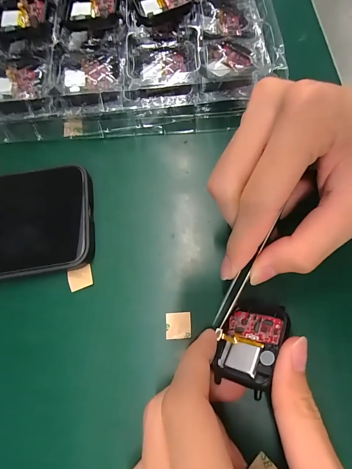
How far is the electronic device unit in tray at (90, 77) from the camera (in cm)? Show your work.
Endpoints: (59, 75), (120, 74)
Physical size ≈ 4.6 cm
Size in pixels = √((120 − 59)² + (75 − 74)²) = 61 px
Focal length ≈ 270 px
Depth = focal length × physical size ÷ size in pixels = 270 × 4.6 ÷ 61 = 20.4 cm
